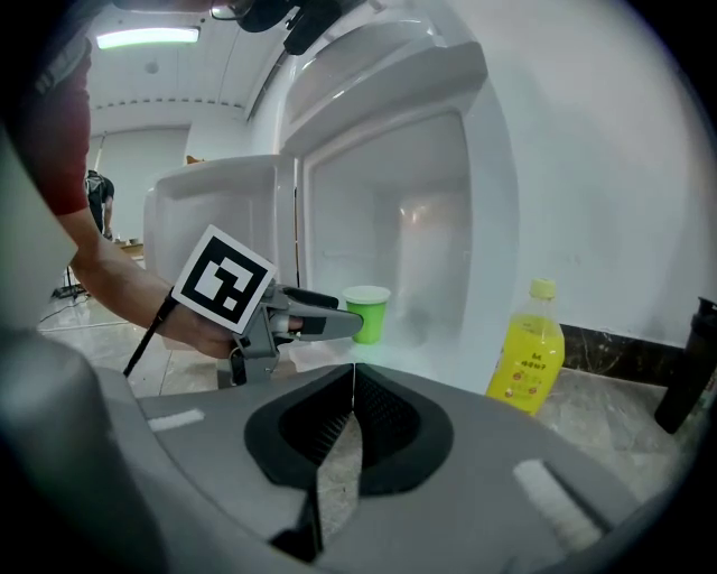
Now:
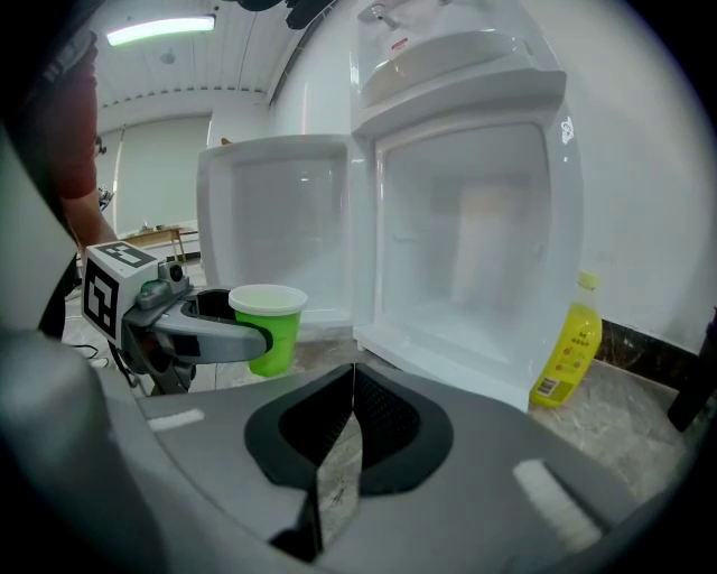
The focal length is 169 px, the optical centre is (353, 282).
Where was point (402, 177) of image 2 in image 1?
[333, 193]
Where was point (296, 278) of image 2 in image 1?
hidden
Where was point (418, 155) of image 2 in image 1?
[345, 169]
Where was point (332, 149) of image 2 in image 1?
[261, 170]
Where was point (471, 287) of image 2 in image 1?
[415, 302]
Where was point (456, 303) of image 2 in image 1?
[402, 319]
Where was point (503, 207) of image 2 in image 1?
[443, 216]
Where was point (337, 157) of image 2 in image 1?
[268, 178]
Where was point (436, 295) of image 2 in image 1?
hidden
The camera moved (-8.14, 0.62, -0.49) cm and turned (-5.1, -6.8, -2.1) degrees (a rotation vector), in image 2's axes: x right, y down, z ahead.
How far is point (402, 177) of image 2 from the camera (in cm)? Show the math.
Same point in image 1: (333, 193)
Lens distortion: too large to triangulate
Depth by eye ≈ 26.0 cm
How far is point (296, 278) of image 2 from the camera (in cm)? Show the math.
Same point in image 1: hidden, so can't triangulate
Depth by eye ≈ 29.7 cm
